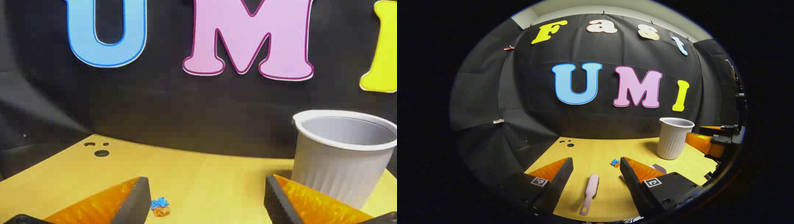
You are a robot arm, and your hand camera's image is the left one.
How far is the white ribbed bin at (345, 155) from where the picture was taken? around 12.8 inches
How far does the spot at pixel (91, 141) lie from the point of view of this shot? around 34.2 inches
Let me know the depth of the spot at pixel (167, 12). around 24.9 inches
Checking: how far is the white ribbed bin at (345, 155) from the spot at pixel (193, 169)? around 18.8 inches
